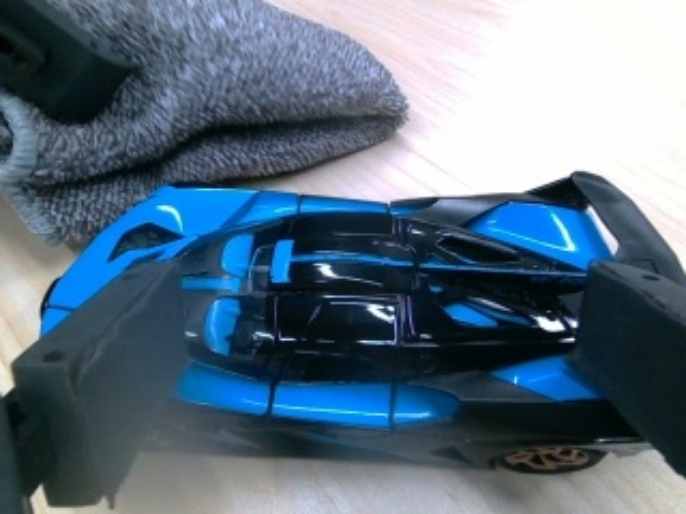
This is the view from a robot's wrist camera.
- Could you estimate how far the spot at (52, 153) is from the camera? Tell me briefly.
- The range from the camera to the spot at (52, 153) is 12.7 centimetres.
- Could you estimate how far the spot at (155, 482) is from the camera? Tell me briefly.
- The range from the camera to the spot at (155, 482) is 10.4 centimetres.
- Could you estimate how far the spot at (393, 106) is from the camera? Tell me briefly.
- The range from the camera to the spot at (393, 106) is 17.1 centimetres.
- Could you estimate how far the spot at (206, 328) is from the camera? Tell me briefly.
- The range from the camera to the spot at (206, 328) is 10.1 centimetres.
